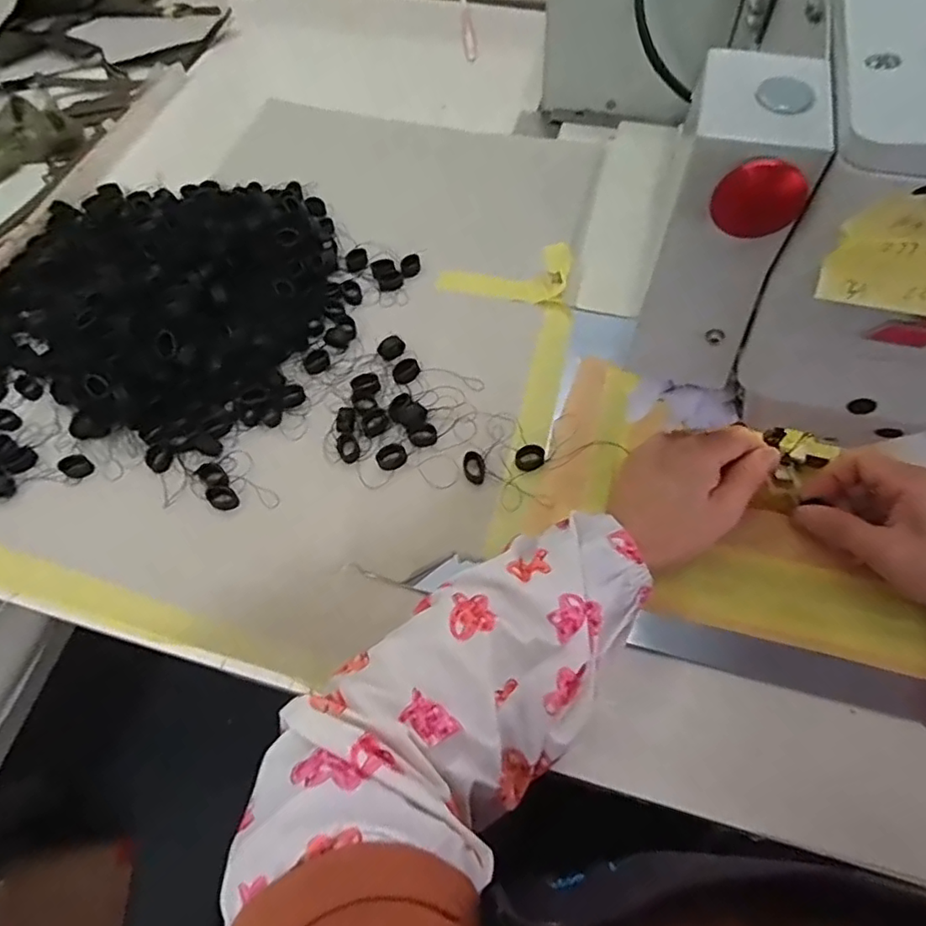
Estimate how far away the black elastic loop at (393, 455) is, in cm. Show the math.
Opposite edges: (375, 457), (407, 457)
Real span ≈ 2.2 cm
Span in pixels = 407 - 375 = 32 px
Focal length ≈ 600 px
Distance from the camera = focal length × real span / span in pixels = 600 × 2.2 / 32 = 41.2 cm
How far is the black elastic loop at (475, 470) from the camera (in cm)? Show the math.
Opposite edges: (474, 451), (475, 485)
Real span ≈ 2.3 cm
Span in pixels = √((475 - 474)² + (485 - 451)²) = 34 px
Distance from the camera = focal length × real span / span in pixels = 600 × 2.3 / 34 = 40.6 cm
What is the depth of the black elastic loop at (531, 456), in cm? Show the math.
Opposite edges: (514, 458), (545, 458)
Real span ≈ 2.1 cm
Span in pixels = 545 - 514 = 31 px
Distance from the camera = focal length × real span / span in pixels = 600 × 2.1 / 31 = 40.6 cm
